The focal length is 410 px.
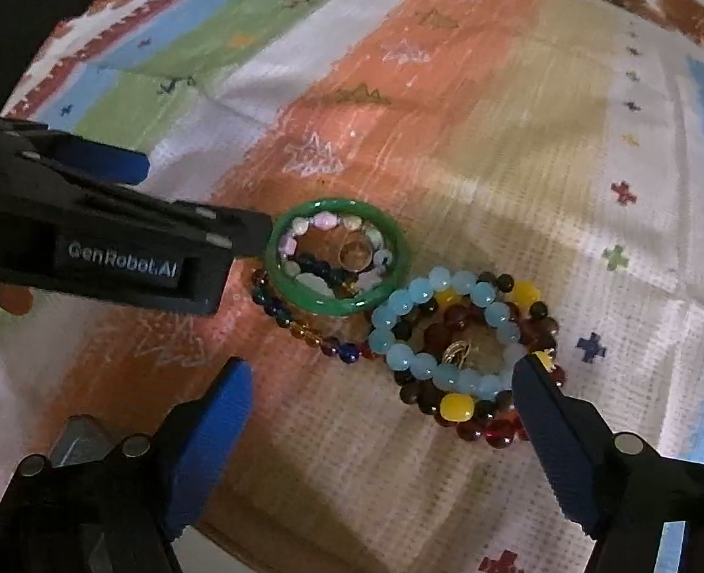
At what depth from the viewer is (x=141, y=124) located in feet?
0.866

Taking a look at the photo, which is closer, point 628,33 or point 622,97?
point 622,97

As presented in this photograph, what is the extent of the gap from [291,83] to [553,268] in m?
0.223

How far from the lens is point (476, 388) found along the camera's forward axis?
0.536 feet

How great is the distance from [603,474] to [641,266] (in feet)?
0.570

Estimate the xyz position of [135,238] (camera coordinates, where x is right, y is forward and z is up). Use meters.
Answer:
(-0.054, 0.090, 0.011)

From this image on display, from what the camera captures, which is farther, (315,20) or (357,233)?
(315,20)

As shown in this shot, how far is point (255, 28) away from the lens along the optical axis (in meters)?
0.316

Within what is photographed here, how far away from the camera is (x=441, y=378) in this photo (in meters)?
0.166

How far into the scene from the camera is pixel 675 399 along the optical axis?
0.156m

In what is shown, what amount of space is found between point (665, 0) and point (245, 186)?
0.647m

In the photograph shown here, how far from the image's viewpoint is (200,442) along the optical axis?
83 mm

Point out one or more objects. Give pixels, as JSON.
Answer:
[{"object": "light blue bead bracelet", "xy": [424, 322]}, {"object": "small gold ring", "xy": [354, 252]}]

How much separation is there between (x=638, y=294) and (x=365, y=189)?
6.60 inches

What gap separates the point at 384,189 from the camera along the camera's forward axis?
9.01 inches

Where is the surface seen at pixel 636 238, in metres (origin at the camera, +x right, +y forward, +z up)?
(0.168, 0.198, 0.026)

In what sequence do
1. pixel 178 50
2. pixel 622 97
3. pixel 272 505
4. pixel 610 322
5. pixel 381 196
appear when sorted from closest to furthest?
pixel 272 505 < pixel 610 322 < pixel 381 196 < pixel 622 97 < pixel 178 50

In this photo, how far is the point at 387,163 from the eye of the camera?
23.7 cm
